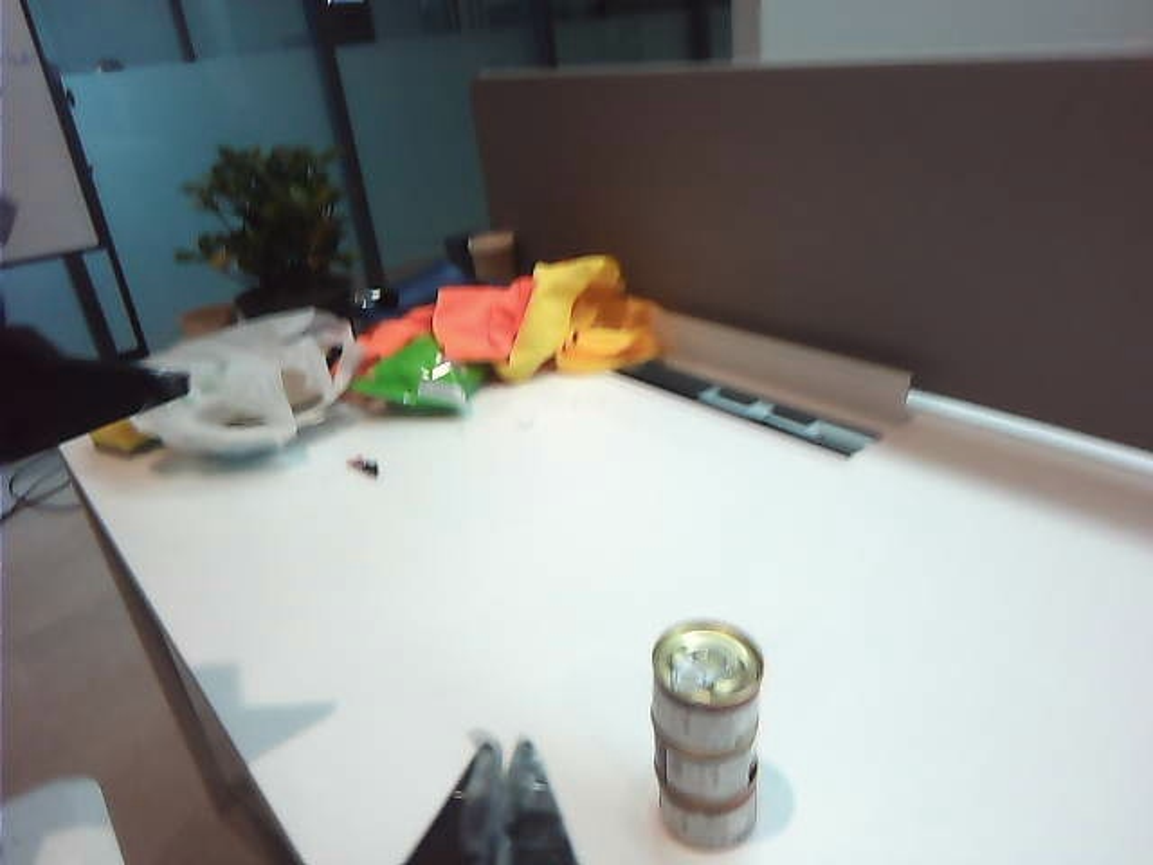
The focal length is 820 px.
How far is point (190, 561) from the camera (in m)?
0.720
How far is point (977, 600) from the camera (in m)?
0.578
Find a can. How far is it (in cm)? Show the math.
Location: (707, 734)
Opposite edges: (653, 735), (757, 735)
Span in pixels = 757 - 653 = 104 px
True span ≈ 5.1 cm
Distance from the camera = focal length × true span / span in pixels = 820 × 5.1 / 104 = 40.2 cm
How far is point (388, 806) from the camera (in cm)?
46.9
